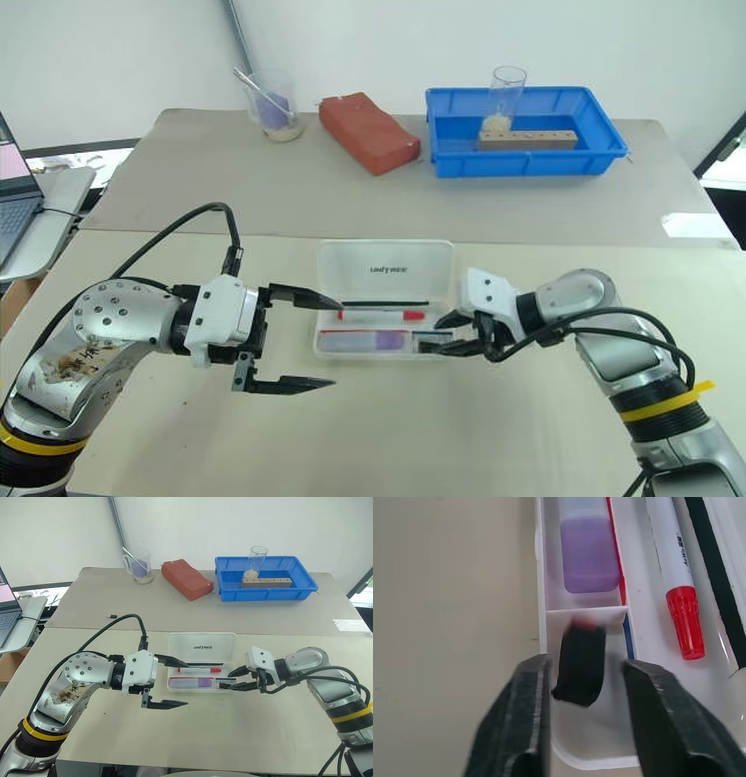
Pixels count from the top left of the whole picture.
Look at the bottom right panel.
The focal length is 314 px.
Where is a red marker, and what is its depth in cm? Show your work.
Pixel: (668, 548)
Opposite edges: (657, 555), (684, 548)
Size in the image = sqrt((684 - 657)**2 + (555 - 548)**2) = 28 px
True size ~ 1.2 cm
Distance from the camera = focal length * true size / size in the image = 314 * 1.2 / 28 = 13.5 cm
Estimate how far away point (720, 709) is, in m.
0.123
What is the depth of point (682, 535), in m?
0.157
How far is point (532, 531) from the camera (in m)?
0.165
